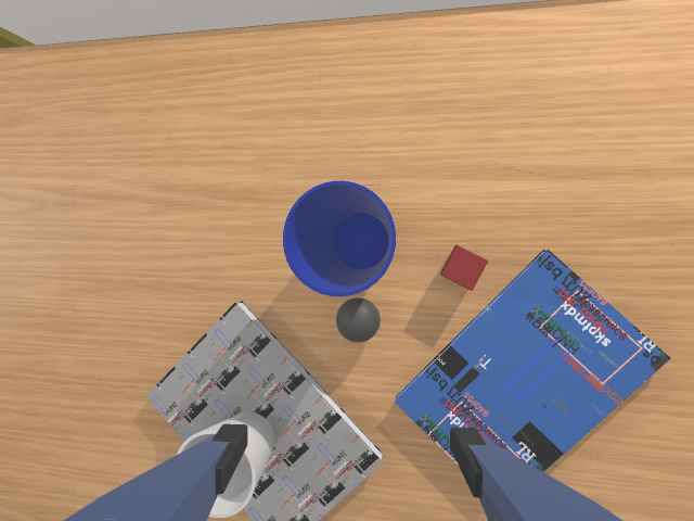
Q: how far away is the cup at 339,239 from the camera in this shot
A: approximately 45.2 centimetres
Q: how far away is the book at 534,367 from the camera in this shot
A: approximately 40.8 centimetres
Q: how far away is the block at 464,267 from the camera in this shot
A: approximately 40.3 centimetres
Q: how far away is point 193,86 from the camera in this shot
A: approximately 48.3 centimetres
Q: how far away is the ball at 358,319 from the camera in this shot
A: approximately 41.2 centimetres
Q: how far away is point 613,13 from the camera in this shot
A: approximately 40.3 centimetres
